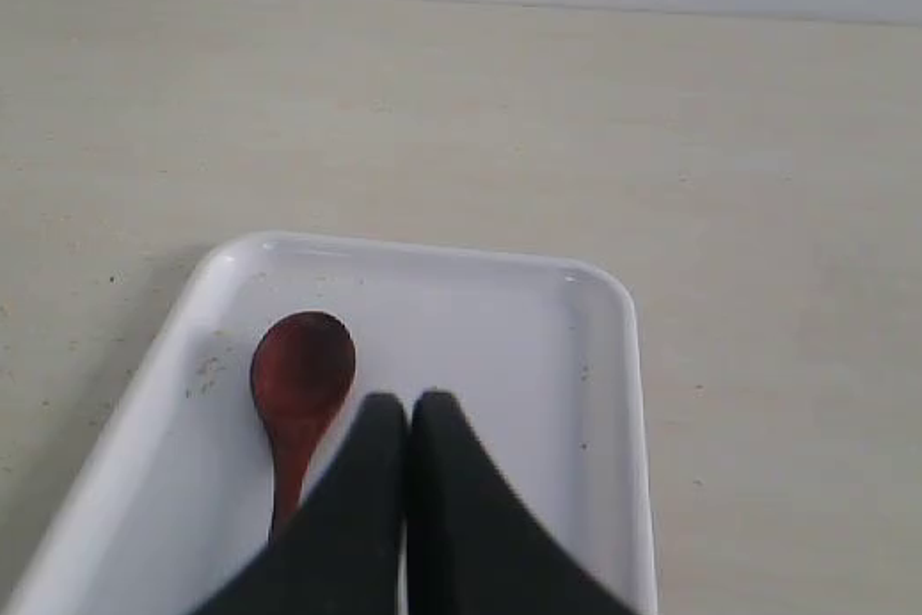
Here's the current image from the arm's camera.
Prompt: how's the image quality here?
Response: it's a bit soft and grainy, with dull, muted lighting.

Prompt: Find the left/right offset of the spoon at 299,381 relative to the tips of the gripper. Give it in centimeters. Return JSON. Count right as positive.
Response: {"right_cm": -4.6}

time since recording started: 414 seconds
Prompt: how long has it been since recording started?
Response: 414 seconds

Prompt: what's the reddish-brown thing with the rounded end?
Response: a spoon

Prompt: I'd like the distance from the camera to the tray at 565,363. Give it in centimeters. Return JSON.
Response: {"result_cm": 37.8}

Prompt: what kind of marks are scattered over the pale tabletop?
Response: small dark and brownish specks

